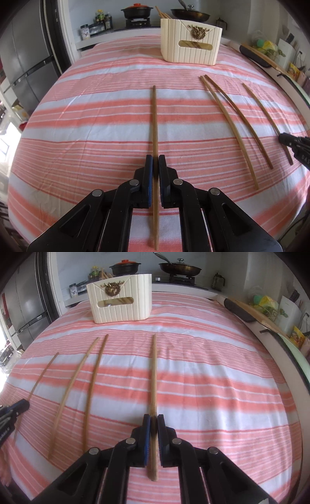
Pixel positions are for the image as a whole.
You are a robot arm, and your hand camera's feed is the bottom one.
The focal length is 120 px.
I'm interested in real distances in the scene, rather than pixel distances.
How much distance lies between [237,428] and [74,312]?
0.666 meters

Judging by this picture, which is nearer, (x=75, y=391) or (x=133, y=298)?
(x=75, y=391)

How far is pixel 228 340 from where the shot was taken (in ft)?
0.742

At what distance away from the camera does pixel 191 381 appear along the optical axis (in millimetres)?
158

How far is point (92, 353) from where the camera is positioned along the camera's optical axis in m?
0.193

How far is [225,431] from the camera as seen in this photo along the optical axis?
114mm

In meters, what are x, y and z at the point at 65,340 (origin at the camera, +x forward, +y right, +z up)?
(0.236, -0.232, 0.123)

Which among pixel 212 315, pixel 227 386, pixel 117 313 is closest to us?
pixel 227 386

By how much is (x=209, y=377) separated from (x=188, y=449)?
12.4cm

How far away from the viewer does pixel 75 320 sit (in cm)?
30.7

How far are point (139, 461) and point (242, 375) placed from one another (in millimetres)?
204

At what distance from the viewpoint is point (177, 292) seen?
1.659 feet

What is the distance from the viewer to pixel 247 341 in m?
0.238

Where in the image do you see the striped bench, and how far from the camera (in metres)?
(213, 387), 0.150 metres

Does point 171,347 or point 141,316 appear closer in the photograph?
point 171,347

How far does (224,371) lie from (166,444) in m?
0.156

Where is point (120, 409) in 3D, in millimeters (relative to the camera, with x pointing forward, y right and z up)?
(133, -38, -27)

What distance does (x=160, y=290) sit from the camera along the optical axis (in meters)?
0.506
